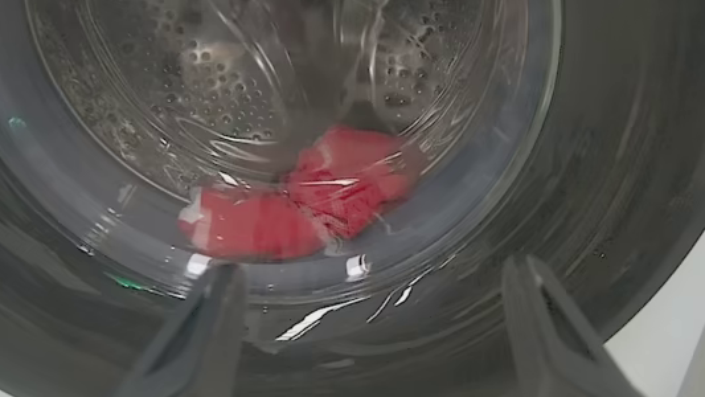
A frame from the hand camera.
distance from point (x=402, y=132) to point (x=126, y=60) in centimeters? Round it.
Answer: 17
distance from point (x=57, y=37) to point (x=87, y=295) in centimeters? Round it.
Answer: 14
distance from point (x=430, y=49) to point (x=312, y=395) in centimeters? Round it.
Answer: 22
Compute the depth of point (x=57, y=37) in camera coordinates. In centimeters, please. Round it.
Answer: 36
How far off is point (x=430, y=49) from whoever took this picture in centimeters? Round it.
Answer: 38
Find the distance between point (x=163, y=234) and the camera. In centimeters, please. Round it.
Answer: 41
